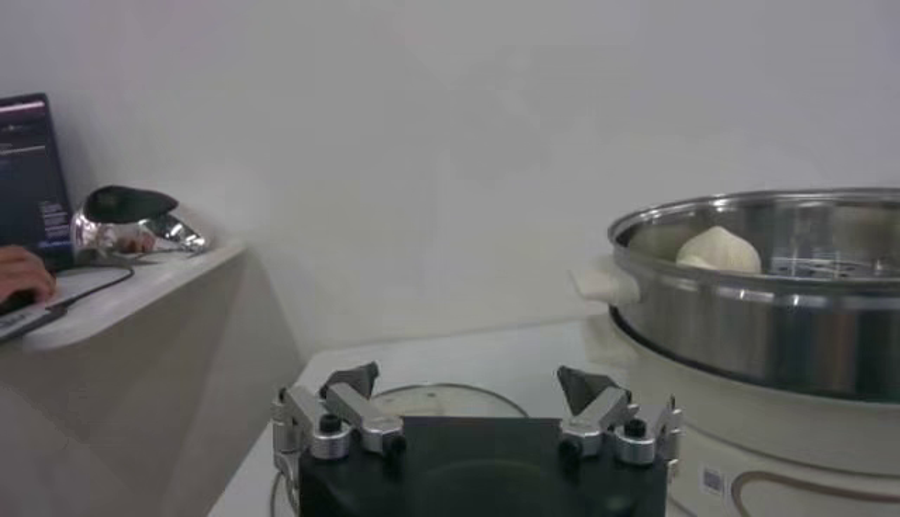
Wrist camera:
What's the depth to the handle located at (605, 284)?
362 mm

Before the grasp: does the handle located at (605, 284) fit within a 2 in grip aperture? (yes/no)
yes

